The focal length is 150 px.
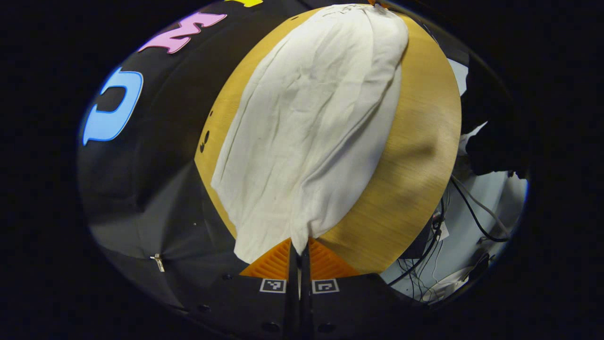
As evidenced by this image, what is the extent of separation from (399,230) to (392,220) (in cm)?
1.3

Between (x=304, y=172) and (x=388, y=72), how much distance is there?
160 mm

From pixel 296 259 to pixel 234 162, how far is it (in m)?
0.24

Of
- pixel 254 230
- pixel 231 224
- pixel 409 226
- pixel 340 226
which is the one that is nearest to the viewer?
pixel 409 226

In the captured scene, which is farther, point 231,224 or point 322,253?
point 231,224

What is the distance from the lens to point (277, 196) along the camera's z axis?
0.596 feet

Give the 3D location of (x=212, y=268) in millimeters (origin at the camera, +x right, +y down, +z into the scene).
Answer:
(-338, 415, 383)

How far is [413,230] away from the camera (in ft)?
0.31

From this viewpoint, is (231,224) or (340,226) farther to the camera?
(231,224)

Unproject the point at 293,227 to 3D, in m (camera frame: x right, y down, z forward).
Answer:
(-0.008, 0.061, 0.139)

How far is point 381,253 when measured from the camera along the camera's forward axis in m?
0.11

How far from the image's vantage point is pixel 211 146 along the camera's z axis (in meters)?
0.41

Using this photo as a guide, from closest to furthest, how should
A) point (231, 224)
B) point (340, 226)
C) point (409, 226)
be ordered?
point (409, 226) → point (340, 226) → point (231, 224)

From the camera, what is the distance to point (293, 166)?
17.4 centimetres

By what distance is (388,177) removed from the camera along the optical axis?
11.4 centimetres

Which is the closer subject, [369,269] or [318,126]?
[369,269]

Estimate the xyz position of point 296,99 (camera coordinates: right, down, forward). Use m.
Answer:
(-0.007, -0.113, 0.185)

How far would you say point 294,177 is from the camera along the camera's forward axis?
0.561ft

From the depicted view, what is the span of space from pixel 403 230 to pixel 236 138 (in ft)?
1.05

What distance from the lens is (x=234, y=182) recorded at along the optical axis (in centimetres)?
26.3

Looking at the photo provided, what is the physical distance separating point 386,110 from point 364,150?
0.05 m

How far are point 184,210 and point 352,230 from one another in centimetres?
64.8

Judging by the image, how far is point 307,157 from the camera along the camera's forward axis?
0.540 feet
